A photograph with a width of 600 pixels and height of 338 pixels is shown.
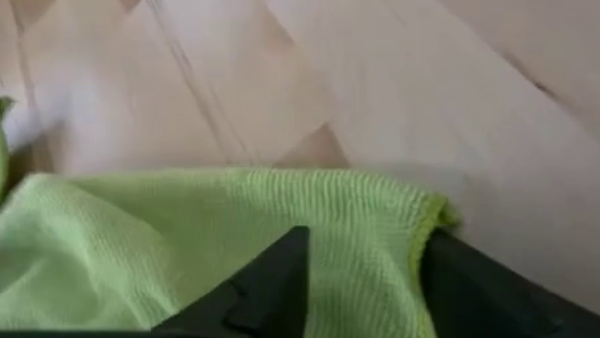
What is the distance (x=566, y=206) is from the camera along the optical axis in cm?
9.4

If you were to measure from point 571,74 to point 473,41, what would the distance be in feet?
0.09

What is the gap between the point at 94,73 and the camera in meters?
0.21

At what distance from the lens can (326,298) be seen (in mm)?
109

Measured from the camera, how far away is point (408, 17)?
129 mm

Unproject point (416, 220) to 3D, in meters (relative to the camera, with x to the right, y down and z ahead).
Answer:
(0.028, 0.012, 0.100)

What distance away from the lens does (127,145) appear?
0.587 feet

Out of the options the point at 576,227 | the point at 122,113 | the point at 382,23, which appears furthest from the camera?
the point at 122,113

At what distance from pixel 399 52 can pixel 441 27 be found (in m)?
0.01

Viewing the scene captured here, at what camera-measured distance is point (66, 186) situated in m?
0.16

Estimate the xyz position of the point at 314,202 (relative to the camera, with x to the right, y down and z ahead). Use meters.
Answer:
(0.004, 0.009, 0.116)

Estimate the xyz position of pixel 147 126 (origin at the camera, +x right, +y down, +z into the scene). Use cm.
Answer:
(-6.0, -1.7, 17.5)

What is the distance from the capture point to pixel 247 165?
145mm

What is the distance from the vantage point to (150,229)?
0.14m

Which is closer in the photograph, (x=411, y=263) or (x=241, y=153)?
(x=411, y=263)

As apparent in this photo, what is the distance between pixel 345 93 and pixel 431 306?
0.225 ft

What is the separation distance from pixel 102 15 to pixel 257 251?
0.16 metres

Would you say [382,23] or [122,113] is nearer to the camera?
[382,23]

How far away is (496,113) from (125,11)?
176mm

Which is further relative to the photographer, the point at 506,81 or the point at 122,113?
the point at 122,113

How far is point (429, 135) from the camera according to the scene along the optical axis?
116mm

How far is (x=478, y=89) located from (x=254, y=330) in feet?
0.29

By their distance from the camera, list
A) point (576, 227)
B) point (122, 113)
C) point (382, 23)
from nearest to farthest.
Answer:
point (576, 227) → point (382, 23) → point (122, 113)
